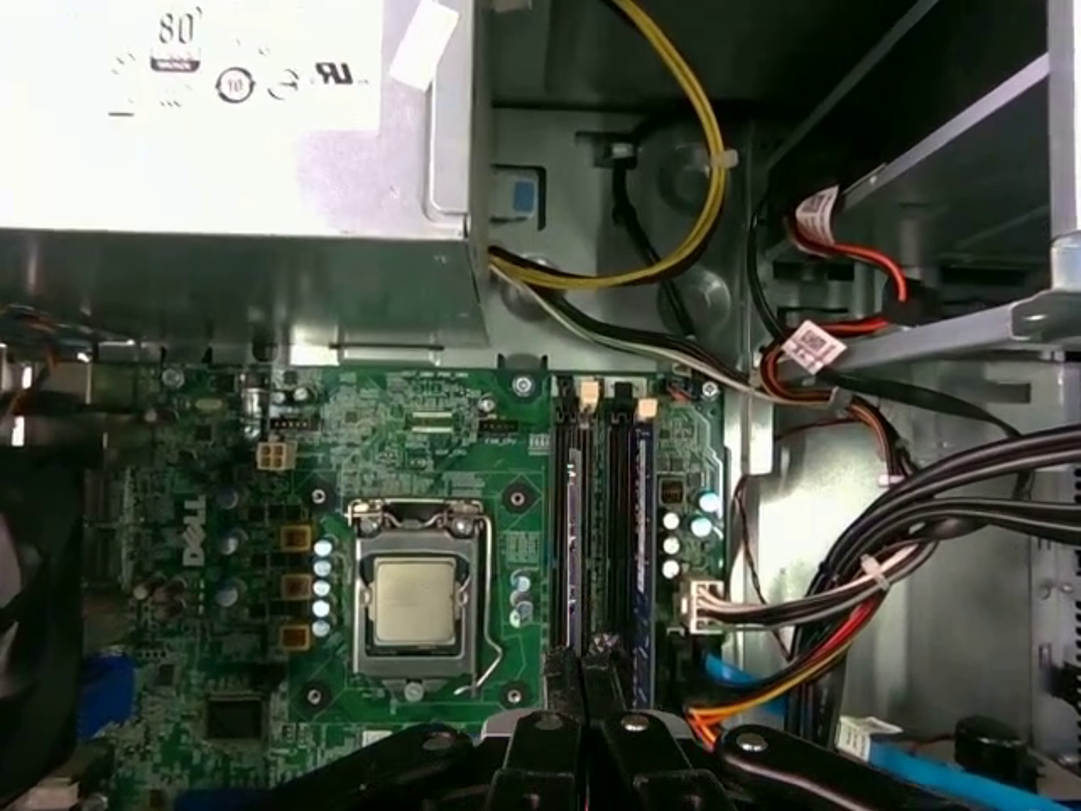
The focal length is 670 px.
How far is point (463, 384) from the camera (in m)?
0.258
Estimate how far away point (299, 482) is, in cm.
25.3
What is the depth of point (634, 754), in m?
0.099
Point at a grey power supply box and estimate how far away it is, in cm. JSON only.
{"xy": [227, 169], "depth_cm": 11.5}
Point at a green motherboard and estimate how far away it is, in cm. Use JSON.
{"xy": [321, 533], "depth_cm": 25.3}
